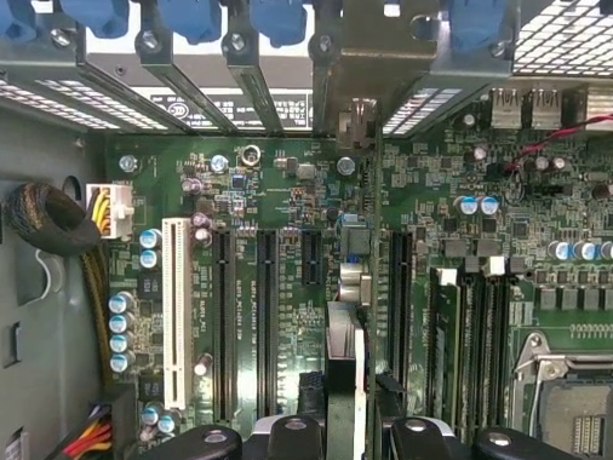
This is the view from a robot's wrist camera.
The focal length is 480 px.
Find the distance between the motherboard located at x=240, y=185 and the camera.
A) 326 mm
B) 222 mm
B
Give me the range from the camera to the spot at pixel x=217, y=449.
A) 27 mm
B) 92 mm
C) 50 mm
B
what is distance of the spot at pixel x=465, y=220 to the camera
A) 76 mm
B) 222 mm
C) 378 mm
D) 130 mm
B
At what distance from the camera does the spot at pixel x=152, y=335 appear?
A) 224 mm
B) 110 mm
A
